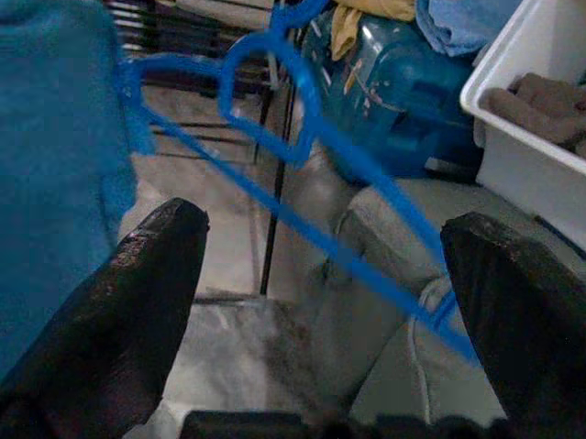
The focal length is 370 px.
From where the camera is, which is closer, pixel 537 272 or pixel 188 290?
pixel 537 272

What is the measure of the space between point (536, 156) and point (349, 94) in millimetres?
314

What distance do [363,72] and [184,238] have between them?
23.85 inches

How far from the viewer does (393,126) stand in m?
0.606

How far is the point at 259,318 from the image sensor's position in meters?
0.949

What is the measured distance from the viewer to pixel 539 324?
66 millimetres

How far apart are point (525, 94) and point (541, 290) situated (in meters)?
0.514

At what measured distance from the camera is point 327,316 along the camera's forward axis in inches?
29.52

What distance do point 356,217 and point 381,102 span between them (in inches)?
7.44

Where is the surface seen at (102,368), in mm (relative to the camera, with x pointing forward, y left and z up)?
(61, 31, -24)

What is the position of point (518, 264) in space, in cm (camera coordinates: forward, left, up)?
(7.1, -4.3, -0.9)

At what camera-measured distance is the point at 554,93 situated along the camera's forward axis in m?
0.463

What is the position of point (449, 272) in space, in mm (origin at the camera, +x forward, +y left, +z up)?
(101, -42, -14)

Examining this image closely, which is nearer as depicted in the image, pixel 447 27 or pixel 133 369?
pixel 133 369

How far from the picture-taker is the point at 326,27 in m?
0.774

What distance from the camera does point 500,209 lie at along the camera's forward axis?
49.5cm

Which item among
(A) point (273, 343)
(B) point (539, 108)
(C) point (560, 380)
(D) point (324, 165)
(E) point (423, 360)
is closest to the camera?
(C) point (560, 380)

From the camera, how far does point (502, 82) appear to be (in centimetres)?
49.3

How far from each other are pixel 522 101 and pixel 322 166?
363 millimetres

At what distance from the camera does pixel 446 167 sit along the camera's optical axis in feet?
2.145

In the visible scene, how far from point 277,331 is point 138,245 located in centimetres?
89.9

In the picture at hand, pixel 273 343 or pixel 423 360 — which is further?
pixel 273 343

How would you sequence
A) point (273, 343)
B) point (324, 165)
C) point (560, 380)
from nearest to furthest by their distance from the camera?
point (560, 380)
point (324, 165)
point (273, 343)
